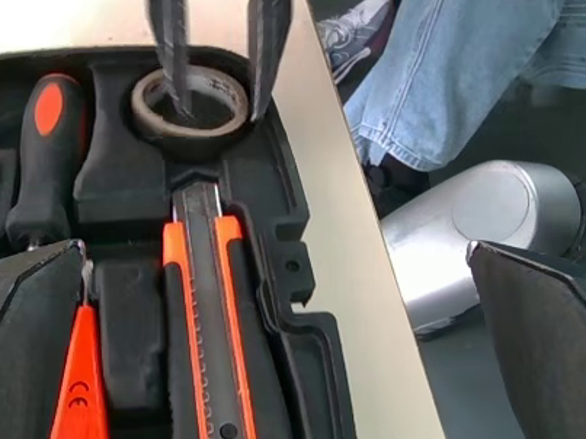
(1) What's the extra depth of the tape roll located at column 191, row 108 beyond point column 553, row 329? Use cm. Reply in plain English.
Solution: by 16.3 centimetres
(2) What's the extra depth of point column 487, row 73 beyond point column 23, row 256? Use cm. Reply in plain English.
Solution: by 79.2 centimetres
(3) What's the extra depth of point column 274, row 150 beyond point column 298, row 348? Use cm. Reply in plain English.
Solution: by 5.3 centimetres
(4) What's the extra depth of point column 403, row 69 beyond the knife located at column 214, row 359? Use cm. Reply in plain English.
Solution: by 74.5 centimetres
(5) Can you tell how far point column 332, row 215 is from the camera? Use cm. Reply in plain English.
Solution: 24.4 centimetres or so.
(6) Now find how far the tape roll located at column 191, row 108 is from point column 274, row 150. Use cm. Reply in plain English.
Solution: Somewhere around 4.3 centimetres.
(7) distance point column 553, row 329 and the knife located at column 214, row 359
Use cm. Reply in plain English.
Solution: Just about 11.4 centimetres.
